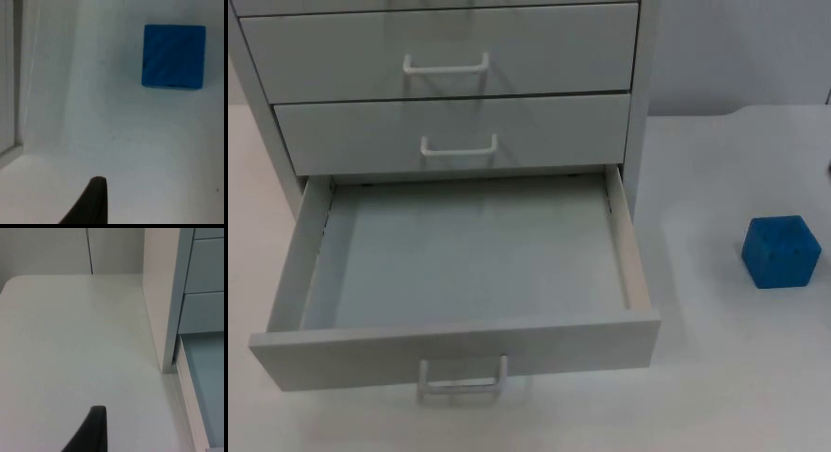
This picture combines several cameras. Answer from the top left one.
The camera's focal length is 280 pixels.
Would you mind estimating how wide the blue block at (174, 56) is (cm)? Round it. Digits only.
5

How far away from the viewer does the blue block at (174, 56) sit (cm)? Round it. Digits only.
23

